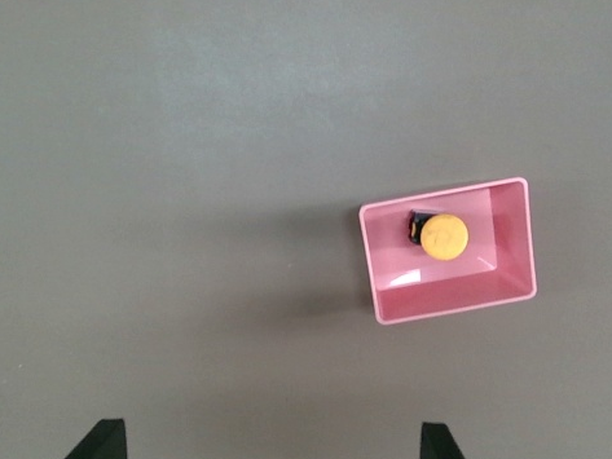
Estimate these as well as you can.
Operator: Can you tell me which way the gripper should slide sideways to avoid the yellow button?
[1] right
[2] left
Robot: [2] left
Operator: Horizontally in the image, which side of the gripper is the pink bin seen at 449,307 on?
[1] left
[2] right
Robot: [2] right
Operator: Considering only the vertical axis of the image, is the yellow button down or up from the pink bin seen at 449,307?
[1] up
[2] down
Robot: [1] up
